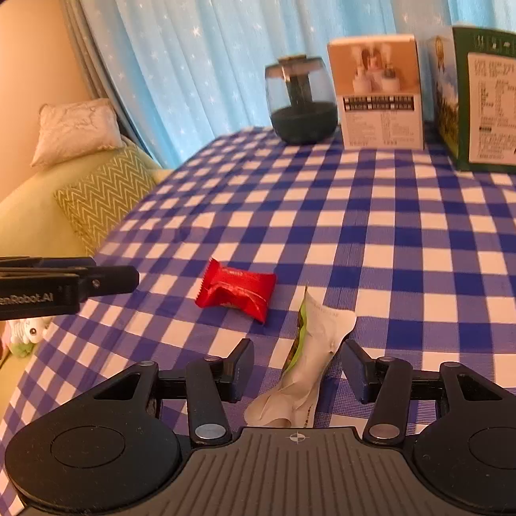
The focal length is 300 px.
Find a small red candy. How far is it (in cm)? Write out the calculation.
Pixel: (232, 287)
Opposite edges: (202, 281), (269, 298)
Size in the image = √((269 - 202)² + (298 - 281)²) = 69 px
Actual size ≈ 6.2 cm
Distance = focal length × actual size / size in the image = 300 × 6.2 / 69 = 27.0 cm
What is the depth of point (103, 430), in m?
0.049
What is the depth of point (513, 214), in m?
0.269
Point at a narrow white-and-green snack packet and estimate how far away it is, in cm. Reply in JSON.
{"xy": [287, 405], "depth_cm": 18.2}
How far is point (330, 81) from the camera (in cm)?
45.8
